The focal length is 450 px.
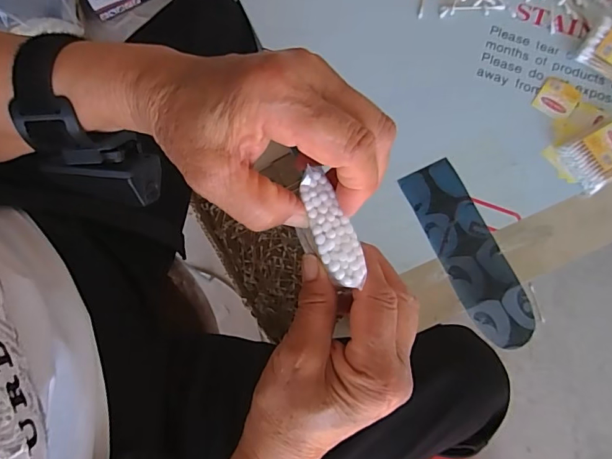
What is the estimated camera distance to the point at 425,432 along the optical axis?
36.9 centimetres

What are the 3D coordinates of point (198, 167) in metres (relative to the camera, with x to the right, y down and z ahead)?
(-0.047, -0.027, 0.191)

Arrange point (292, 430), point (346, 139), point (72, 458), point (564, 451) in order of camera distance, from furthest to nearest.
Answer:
point (564, 451) > point (72, 458) > point (292, 430) > point (346, 139)

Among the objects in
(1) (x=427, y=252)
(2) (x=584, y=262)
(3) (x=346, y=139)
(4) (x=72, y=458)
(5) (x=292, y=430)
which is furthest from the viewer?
(2) (x=584, y=262)

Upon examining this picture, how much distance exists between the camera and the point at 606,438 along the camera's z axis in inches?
32.77

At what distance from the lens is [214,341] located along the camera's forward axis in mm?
410

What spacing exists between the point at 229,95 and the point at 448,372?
1.046 ft

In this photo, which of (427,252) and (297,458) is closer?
(297,458)

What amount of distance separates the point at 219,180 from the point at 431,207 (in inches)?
12.33

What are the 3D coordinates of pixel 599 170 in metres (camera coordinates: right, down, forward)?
(0.293, -0.059, 0.453)

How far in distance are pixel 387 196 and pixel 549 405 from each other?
652 millimetres

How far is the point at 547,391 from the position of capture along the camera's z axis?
0.856 metres

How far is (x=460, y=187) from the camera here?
1.525 feet

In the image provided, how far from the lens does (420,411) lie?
1.219ft

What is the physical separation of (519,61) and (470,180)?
15.1cm

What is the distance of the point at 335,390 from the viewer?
215mm

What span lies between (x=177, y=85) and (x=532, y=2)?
484mm

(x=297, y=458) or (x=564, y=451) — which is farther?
(x=564, y=451)

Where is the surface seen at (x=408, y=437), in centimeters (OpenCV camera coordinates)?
(8.3, 16.8, 36.3)

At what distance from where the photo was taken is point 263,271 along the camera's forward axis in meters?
0.871

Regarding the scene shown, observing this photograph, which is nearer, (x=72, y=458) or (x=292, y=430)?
(x=292, y=430)

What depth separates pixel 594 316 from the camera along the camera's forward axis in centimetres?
89.3

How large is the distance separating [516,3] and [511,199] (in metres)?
0.238
